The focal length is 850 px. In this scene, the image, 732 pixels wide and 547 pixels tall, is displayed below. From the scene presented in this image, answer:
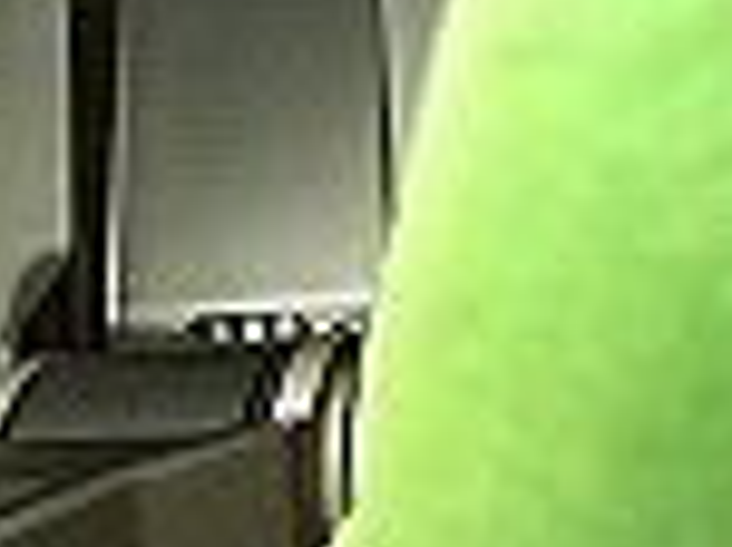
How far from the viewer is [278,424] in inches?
12.40

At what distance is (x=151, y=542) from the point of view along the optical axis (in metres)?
0.243

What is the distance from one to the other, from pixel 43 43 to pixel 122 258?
0.132m

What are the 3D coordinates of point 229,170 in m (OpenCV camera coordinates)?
(-0.076, -0.058, 0.486)

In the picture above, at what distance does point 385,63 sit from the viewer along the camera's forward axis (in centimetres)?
46.2

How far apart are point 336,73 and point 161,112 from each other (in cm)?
11.3

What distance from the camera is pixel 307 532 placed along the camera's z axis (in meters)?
0.315

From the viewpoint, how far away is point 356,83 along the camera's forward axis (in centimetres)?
46.7

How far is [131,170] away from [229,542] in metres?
0.293

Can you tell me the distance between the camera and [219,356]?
37.2 cm

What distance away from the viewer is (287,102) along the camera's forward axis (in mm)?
481

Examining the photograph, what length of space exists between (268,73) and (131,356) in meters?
0.186

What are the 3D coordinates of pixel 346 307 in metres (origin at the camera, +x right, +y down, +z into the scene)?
(-0.009, 0.018, 0.449)

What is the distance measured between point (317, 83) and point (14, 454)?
24.9 centimetres

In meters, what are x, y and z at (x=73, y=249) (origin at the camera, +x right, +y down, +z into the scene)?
(-0.162, -0.014, 0.484)

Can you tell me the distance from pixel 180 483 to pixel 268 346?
0.116m

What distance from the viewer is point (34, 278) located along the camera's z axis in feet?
1.576

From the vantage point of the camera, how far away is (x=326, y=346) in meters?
0.359
